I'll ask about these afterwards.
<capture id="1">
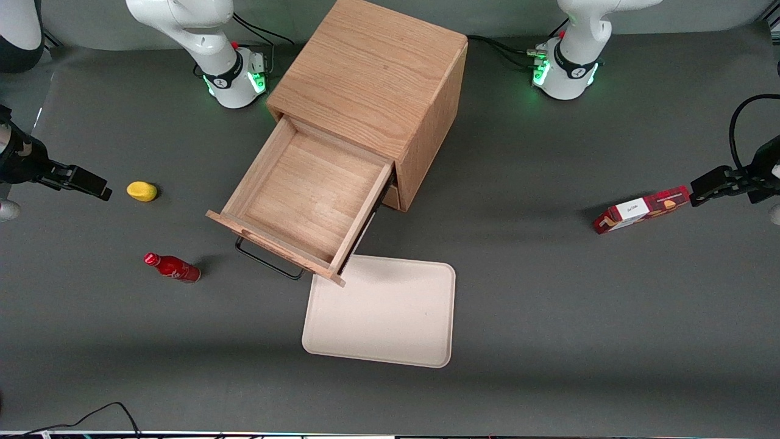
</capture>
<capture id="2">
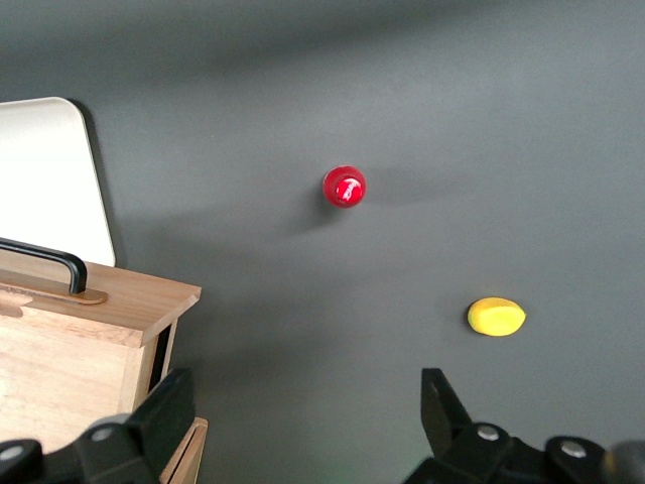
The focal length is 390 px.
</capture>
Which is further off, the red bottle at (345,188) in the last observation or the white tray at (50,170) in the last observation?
The white tray
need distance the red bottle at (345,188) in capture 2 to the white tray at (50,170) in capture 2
Approximately 18.0 inches
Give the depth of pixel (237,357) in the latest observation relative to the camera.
Approximately 25.1 inches
